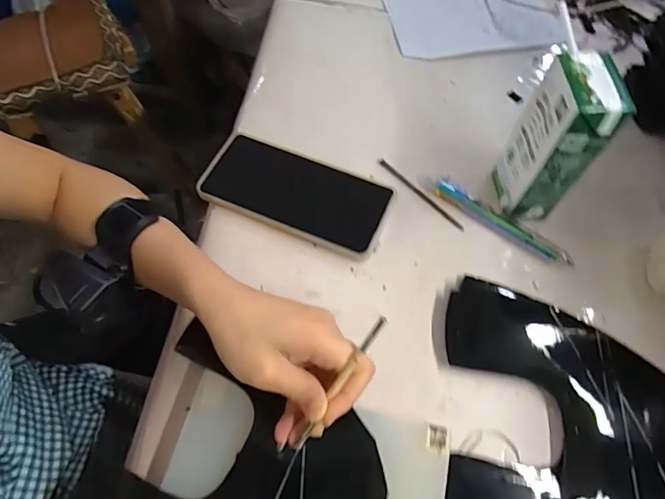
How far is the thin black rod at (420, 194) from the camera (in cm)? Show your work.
Edge pixels: (378, 159), (463, 229)
Real size across the view ≈ 10.0 cm
Apparent size = √((463 - 378)² + (229 - 159)²) = 110 px
Focal length ≈ 440 px
Distance from the camera = focal length · real size / apparent size = 440 · 10.0 / 110 = 40.0 cm
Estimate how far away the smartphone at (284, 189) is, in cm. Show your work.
Edge pixels: (213, 160), (381, 227)
Real size across the view ≈ 16.0 cm
Apparent size = √((381 - 213)² + (227 - 160)²) = 181 px
Distance from the camera = focal length · real size / apparent size = 440 · 16.0 / 181 = 38.9 cm
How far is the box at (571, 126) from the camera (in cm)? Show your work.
Edge pixels: (613, 61), (499, 202)
Real size across the view ≈ 13.8 cm
Apparent size = √((613 - 499)² + (202 - 61)²) = 181 px
Distance from the camera = focal length · real size / apparent size = 440 · 13.8 / 181 = 33.5 cm
